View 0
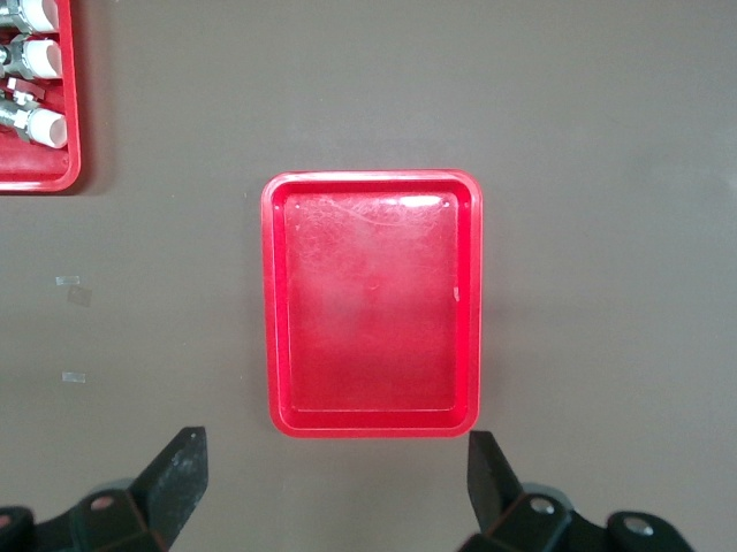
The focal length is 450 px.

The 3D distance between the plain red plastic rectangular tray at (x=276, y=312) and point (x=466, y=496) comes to 35.9 cm.
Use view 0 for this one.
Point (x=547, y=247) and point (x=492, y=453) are 48.3 cm apart.
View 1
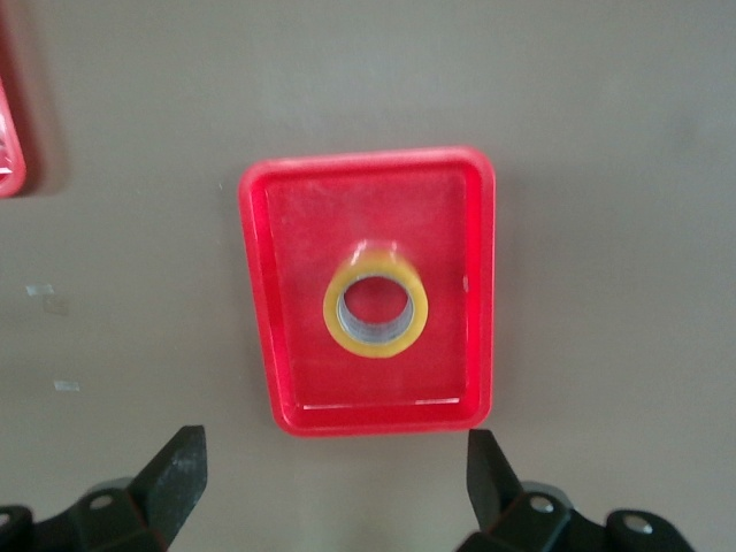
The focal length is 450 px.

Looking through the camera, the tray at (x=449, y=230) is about 49.9 cm away.
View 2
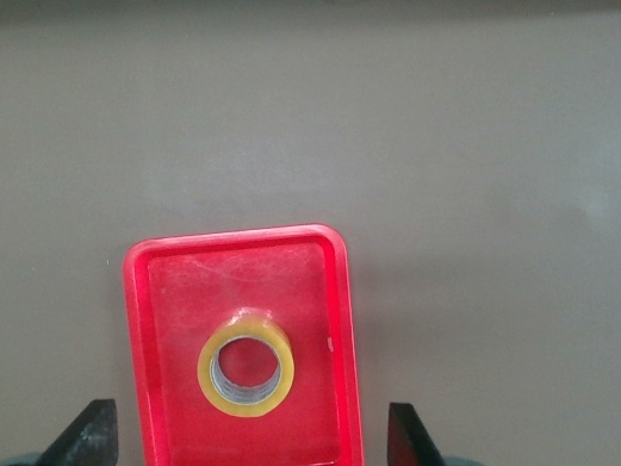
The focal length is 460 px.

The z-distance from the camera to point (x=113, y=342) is 56.4 cm.
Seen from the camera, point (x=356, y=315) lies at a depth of 58.4 cm.
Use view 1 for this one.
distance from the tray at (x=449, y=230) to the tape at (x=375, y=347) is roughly 15.4 cm
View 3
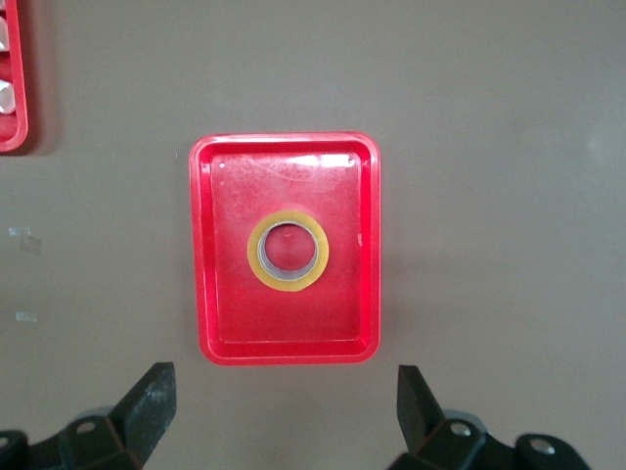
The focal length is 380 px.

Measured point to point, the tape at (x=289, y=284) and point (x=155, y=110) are 31.7 cm apart.
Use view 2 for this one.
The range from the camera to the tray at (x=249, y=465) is 57.9 cm.
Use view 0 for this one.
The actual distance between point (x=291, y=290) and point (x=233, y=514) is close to 32.8 cm.
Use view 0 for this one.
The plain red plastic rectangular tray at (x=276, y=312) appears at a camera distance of 55.5 cm.
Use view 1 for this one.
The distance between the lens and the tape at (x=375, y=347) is 49.1 cm.
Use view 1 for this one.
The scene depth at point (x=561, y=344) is 53.9 cm.
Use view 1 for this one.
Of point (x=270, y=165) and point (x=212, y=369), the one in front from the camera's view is point (x=270, y=165).
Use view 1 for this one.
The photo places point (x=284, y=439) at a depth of 59.0 cm.
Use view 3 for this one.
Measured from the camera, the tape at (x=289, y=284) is 52.4 cm away.
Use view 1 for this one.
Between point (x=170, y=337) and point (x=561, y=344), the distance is 47.9 cm.
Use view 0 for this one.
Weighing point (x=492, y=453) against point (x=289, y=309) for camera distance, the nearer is point (x=492, y=453).
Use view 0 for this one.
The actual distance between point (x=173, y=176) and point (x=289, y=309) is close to 22.5 cm.
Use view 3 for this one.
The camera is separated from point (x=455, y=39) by 53.6 cm.
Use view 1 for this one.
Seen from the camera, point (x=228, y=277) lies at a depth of 52.2 cm.
